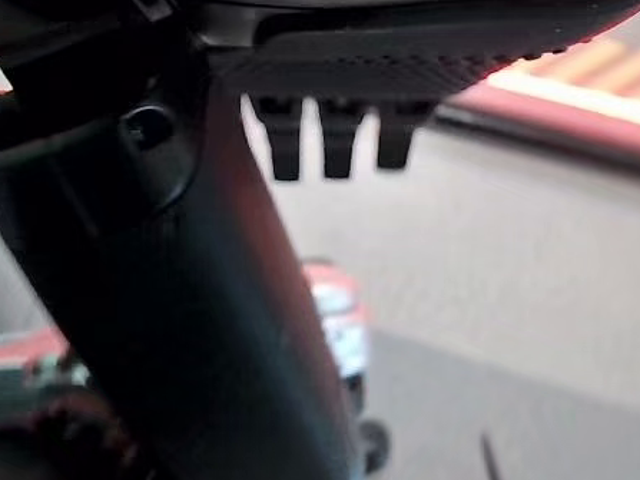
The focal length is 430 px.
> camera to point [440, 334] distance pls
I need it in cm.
54.6 centimetres
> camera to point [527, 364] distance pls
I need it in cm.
54.7 centimetres
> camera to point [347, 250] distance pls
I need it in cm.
56.4 centimetres
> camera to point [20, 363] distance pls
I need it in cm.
12.9 centimetres
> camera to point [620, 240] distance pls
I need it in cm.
60.4 centimetres
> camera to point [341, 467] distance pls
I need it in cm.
8.8 centimetres
